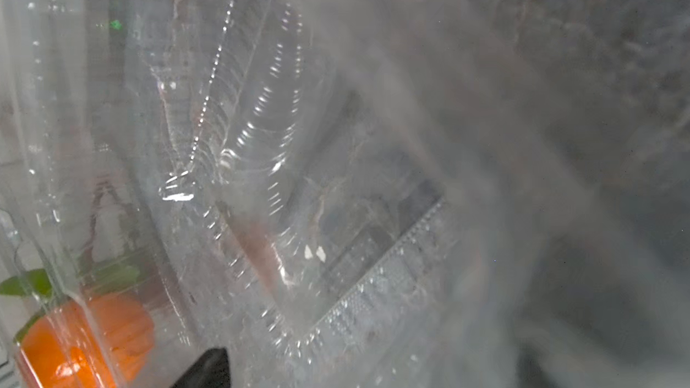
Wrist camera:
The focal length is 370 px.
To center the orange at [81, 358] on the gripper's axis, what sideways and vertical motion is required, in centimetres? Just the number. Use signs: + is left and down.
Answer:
[15.1, 8.3]
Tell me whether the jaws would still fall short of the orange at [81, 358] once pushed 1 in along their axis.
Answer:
yes
